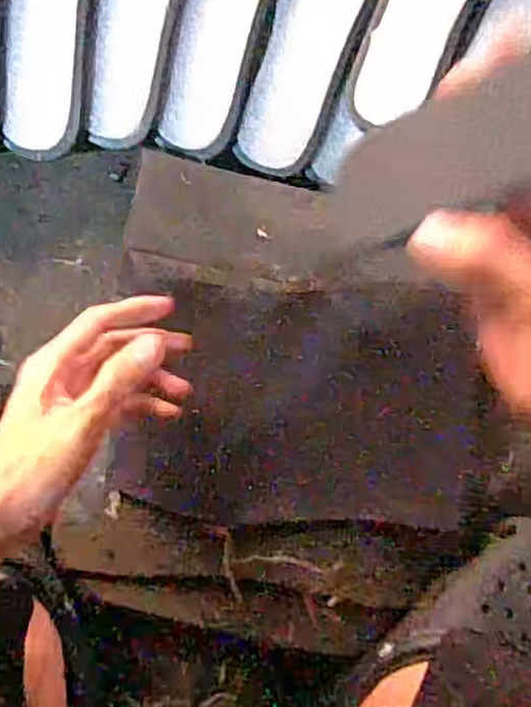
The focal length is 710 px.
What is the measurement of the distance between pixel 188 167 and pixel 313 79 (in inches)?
4.58

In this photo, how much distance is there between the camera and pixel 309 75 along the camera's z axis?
0.531 meters

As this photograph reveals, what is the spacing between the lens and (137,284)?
536 millimetres

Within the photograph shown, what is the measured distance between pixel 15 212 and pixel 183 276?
14.1 cm

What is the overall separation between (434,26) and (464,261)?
0.294 metres

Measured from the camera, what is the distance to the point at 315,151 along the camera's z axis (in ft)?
1.788

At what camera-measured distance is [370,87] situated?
535 mm

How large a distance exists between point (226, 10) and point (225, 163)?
0.364ft

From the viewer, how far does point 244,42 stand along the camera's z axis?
51.6cm

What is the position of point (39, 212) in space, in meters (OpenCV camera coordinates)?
(-0.179, -0.113, 0.545)

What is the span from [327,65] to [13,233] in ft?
0.903

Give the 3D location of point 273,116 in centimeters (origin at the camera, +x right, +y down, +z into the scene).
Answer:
(0.5, -18.5, 53.7)

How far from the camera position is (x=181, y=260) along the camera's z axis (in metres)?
0.542

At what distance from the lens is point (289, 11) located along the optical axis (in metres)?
0.520

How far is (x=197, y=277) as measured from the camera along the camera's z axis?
0.545 metres

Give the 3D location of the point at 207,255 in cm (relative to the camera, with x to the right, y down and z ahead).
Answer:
(-4.6, -7.8, 54.5)

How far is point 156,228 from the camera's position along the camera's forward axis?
0.537 m

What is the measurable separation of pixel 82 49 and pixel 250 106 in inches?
5.18
